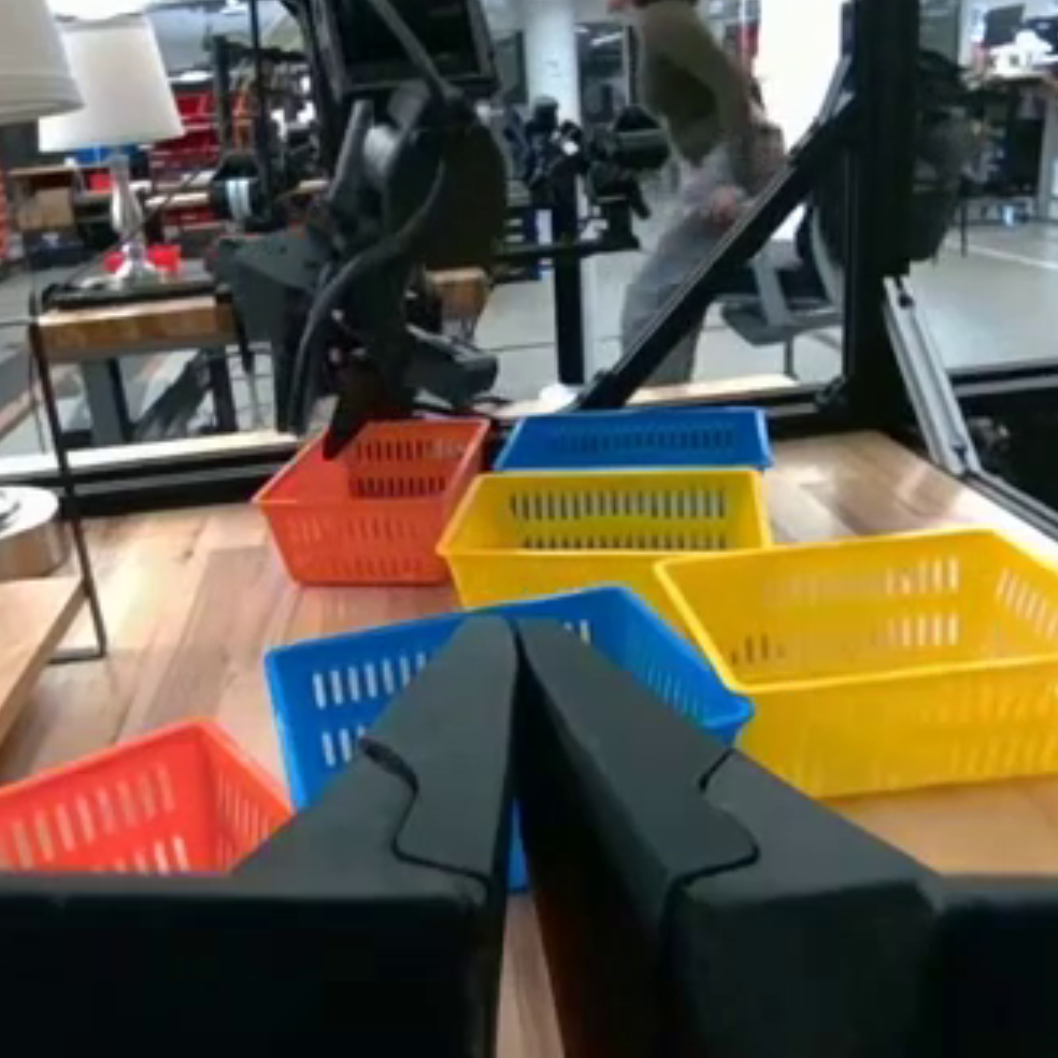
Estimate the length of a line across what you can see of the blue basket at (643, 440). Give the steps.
Actual span ≈ 16.6 cm
Edge pixels: (507, 442), (765, 437)
Apparent span = √((765 − 507)² + (442 − 437)²) = 258 px
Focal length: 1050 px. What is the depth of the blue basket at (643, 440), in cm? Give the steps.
Depth = focal length × actual span ÷ apparent span = 1050 × 16.6 ÷ 258 = 67.6 cm
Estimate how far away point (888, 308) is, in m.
0.76
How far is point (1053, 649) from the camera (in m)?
0.43
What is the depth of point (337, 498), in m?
0.60
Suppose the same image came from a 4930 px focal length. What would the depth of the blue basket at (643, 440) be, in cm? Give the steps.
Depth = focal length × actual span ÷ apparent span = 4930 × 16.6 ÷ 258 = 317.2 cm
